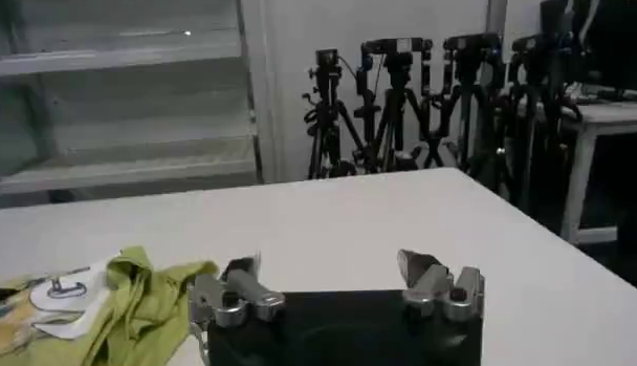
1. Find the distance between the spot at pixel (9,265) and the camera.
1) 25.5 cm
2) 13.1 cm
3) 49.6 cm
3) 49.6 cm
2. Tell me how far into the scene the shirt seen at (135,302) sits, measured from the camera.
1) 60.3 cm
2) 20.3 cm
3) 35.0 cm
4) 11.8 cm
3) 35.0 cm
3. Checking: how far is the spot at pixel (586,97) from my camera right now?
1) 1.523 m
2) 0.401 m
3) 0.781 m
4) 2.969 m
1) 1.523 m
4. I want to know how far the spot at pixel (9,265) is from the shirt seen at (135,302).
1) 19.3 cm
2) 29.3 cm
2) 29.3 cm
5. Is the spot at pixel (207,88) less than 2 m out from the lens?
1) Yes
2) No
1) Yes
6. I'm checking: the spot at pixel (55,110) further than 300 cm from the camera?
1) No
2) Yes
1) No
